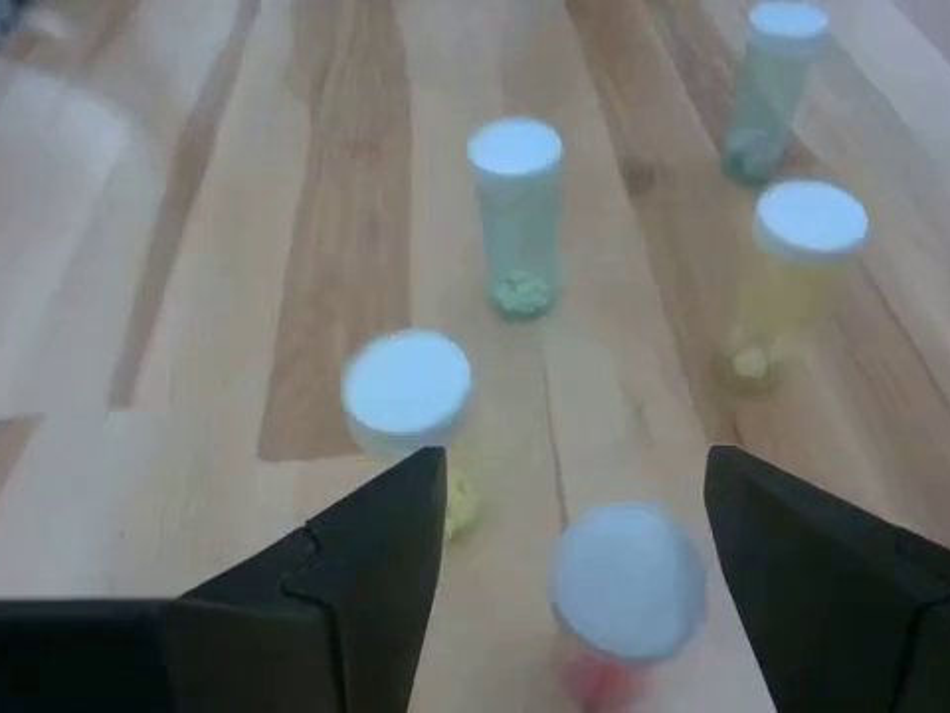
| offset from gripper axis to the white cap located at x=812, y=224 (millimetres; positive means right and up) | (61, 32) |
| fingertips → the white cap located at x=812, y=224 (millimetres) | 92 |
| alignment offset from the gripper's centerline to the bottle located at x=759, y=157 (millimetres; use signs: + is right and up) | (85, 42) |
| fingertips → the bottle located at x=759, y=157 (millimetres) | 193 |
